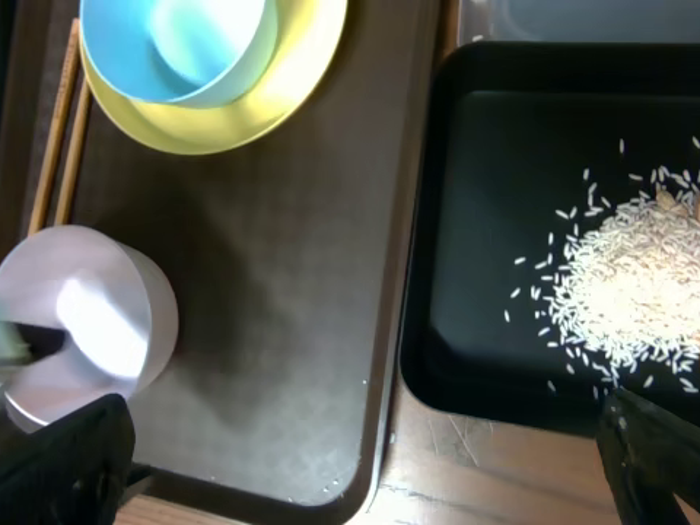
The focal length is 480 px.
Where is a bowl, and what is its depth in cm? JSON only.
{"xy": [180, 51], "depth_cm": 31.1}
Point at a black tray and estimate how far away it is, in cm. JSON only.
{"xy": [537, 108], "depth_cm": 26.6}
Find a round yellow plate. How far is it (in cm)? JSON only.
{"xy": [180, 130], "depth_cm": 30.9}
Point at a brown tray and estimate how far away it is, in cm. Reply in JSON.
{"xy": [267, 223], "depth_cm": 30.0}
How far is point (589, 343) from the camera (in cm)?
25.6
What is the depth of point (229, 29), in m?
0.302
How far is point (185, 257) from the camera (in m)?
0.313
